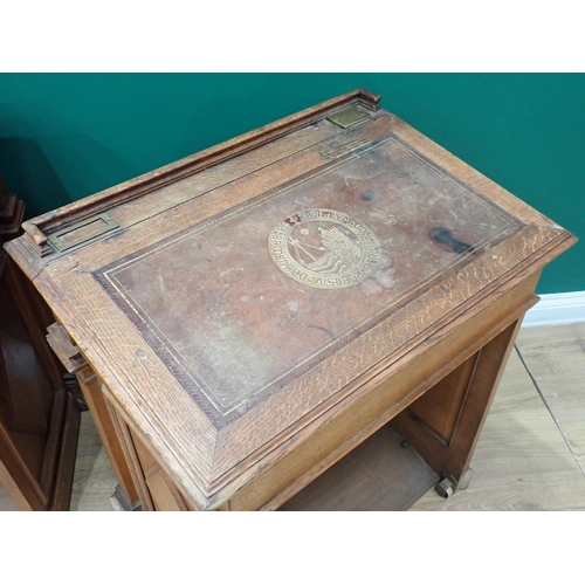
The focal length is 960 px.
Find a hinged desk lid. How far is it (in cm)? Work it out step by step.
Pixel: (277, 279)
Opposite edges: (81, 349), (507, 194)
Apparent size = √((507 − 81)² + (349 − 194)²) = 453 px
True size ≈ 66.0 cm
Depth = focal length × true size / apparent size = 960 × 66.0 / 453 = 139.9 cm
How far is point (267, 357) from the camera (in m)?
1.307
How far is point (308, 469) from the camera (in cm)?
134.9
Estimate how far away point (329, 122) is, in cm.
163.2
